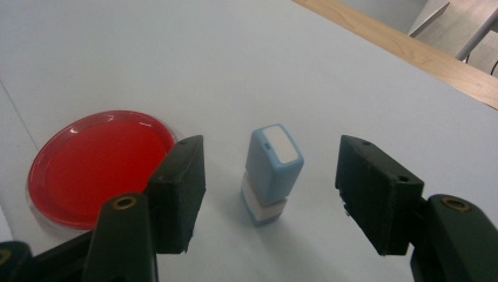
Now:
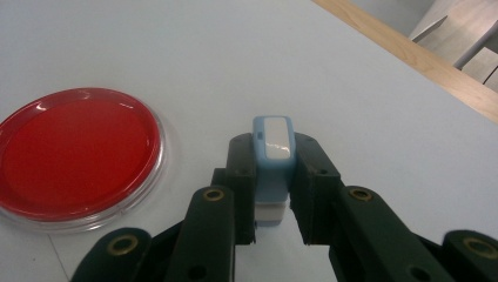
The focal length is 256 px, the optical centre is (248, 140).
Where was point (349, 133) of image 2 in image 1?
[350, 131]
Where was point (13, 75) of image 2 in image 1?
[45, 105]
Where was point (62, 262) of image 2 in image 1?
hidden
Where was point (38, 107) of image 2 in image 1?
[71, 131]
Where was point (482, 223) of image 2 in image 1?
[484, 206]
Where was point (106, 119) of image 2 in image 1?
[129, 137]
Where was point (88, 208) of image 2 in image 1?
hidden
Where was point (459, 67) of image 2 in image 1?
[464, 55]
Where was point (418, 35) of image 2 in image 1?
[421, 25]
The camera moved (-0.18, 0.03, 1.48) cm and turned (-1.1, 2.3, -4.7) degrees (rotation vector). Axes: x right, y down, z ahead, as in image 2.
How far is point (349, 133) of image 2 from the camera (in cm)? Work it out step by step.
Same point in image 1: (350, 131)
Lens distortion: small
Corrected for the turn = (350, 131) rotated by (1.1, -2.3, 4.7) degrees = (339, 134)
Disparity in x = 339 - 349 = -10 px
Pixels from centre = 339 - 248 = 91 px
Depth = (focal length * move right - pixels from centre * move ahead) / disparity = (256 * (-0.18) - 91 * 1.48) / (-10) = (-46.08 - 134.68) / (-10) = -180.76 / (-10) = 18.1 cm
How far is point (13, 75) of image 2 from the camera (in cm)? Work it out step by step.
Same point in image 1: (45, 105)
Lens distortion: small
Corrected for the turn = (45, 105) rotated by (1.1, -2.3, 4.7) degrees = (31, 81)
Disparity in x = 31 - 13 = 18 px
Pixels from centre = 31 - 248 = -217 px
Depth = (focal length * move right - pixels from centre * move ahead) / disparity = (256 * (-0.18) - (-217) * 1.48) / 18 = (-46.08 - (-321.16)) / 18 = 275.08 / 18 = 15.3 cm
